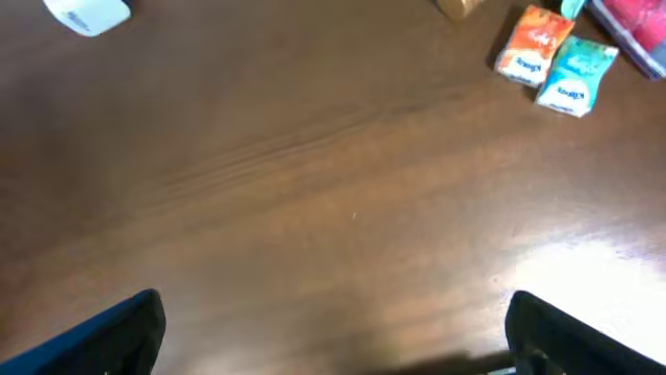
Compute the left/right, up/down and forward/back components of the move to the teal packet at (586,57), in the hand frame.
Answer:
0.288 m to the right / 0.046 m up / 0.336 m forward
